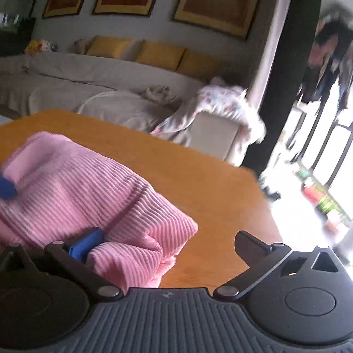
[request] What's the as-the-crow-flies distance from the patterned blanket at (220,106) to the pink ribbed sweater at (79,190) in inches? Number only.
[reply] 33
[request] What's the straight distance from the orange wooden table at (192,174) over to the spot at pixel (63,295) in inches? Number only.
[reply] 13
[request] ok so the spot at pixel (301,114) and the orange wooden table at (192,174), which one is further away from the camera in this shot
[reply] spot at pixel (301,114)
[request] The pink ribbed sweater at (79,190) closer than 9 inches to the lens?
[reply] yes
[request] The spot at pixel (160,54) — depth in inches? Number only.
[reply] 61
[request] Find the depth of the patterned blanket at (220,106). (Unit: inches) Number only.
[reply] 34
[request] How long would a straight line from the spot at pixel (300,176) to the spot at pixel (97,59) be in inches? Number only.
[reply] 129
